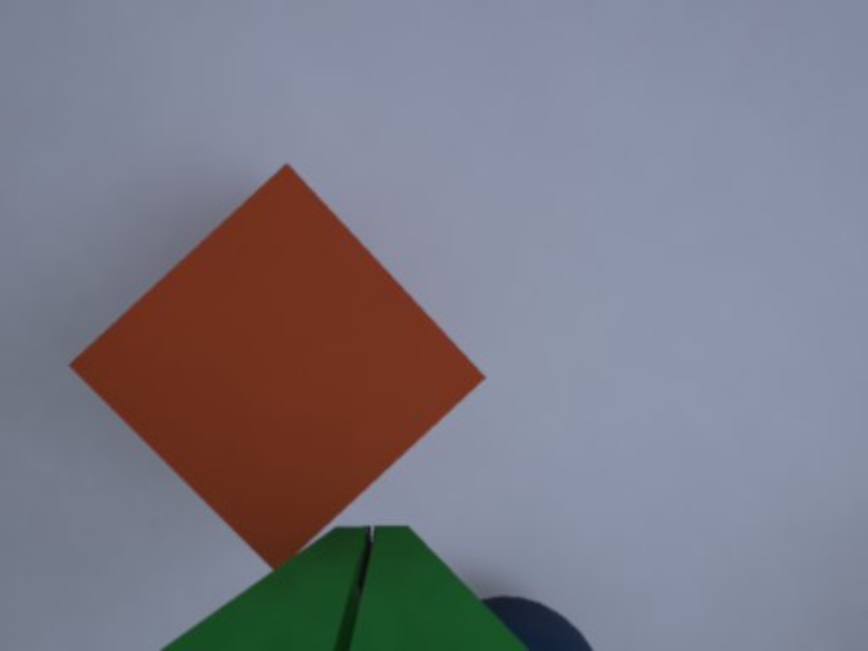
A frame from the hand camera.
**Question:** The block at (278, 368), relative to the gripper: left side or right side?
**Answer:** Left.

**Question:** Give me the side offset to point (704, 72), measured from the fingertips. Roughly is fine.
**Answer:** Right: 10 centimeters.

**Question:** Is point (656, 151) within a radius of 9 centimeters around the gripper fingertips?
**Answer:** No.

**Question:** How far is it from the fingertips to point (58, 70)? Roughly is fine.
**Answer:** 16 centimeters.

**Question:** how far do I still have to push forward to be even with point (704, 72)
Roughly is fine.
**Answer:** 6 centimeters.

